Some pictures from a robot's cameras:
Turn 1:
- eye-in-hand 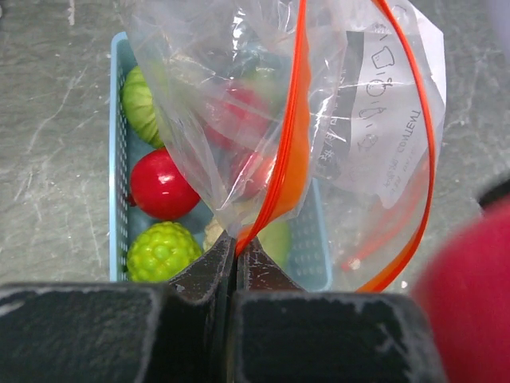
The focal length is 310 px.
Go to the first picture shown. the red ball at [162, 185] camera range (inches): 12.0
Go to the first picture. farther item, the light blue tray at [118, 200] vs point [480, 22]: point [480, 22]
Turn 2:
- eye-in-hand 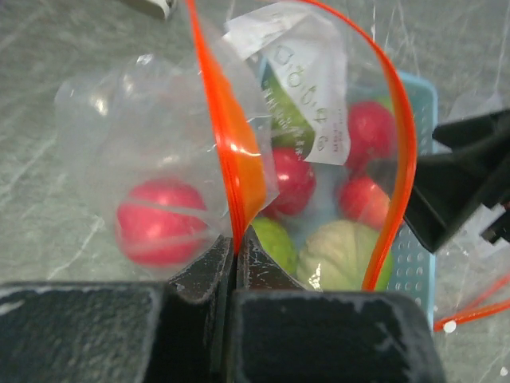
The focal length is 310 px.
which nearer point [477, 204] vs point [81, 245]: point [477, 204]
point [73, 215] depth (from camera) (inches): 13.1
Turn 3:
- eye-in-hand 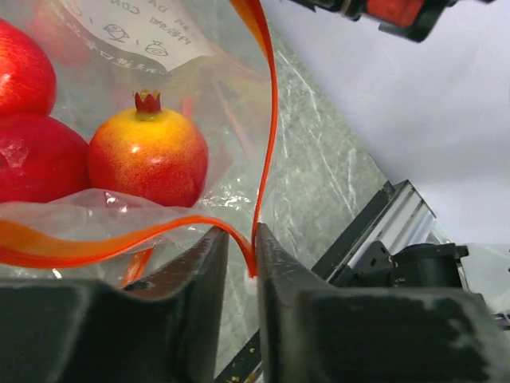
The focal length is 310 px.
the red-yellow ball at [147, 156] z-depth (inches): 6.5
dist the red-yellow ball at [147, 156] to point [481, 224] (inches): 24.3
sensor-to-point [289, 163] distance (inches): 18.1
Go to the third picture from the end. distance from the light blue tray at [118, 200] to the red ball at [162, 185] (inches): 1.7
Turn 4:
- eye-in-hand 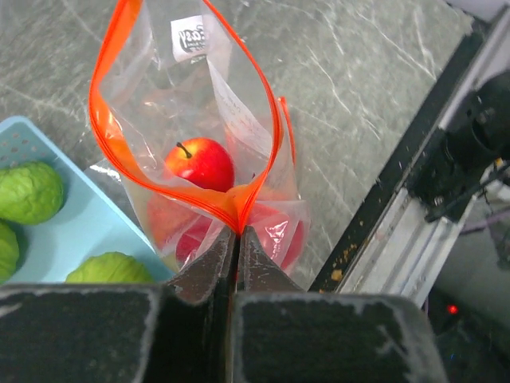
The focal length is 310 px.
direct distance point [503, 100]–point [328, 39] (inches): 10.5
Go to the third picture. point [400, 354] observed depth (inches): 1.2
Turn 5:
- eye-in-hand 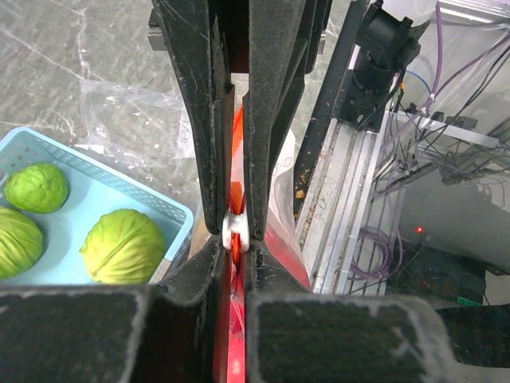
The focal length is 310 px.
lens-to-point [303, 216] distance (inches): 18.3
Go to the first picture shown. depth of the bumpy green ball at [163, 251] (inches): 11.3
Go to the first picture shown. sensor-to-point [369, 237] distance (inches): 17.4
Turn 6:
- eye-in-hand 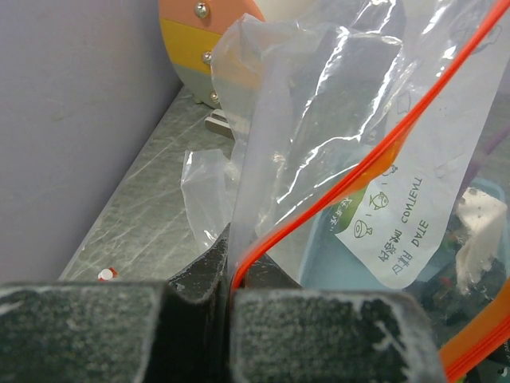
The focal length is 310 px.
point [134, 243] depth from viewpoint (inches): 18.3
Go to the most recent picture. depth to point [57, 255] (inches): 18.4
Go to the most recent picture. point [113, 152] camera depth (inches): 21.5
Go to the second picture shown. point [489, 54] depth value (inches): 20.4
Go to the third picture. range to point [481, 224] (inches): 22.0
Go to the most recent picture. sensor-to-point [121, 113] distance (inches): 21.6
